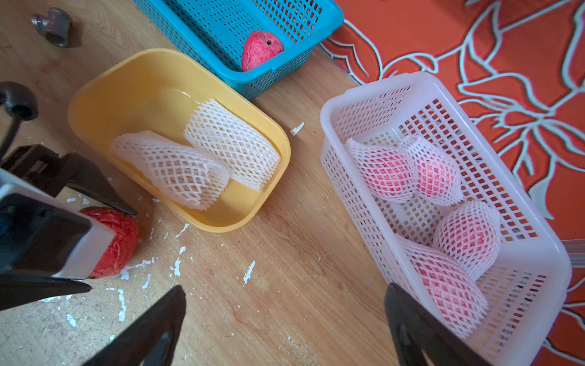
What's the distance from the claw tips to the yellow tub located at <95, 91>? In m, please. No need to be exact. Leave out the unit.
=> 0.31
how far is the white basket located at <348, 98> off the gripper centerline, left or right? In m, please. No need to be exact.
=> right by 0.08
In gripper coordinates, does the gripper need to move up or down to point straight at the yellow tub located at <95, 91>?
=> up
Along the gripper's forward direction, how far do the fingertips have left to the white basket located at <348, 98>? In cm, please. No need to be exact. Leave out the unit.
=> 24
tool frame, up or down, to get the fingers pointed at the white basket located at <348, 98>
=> up
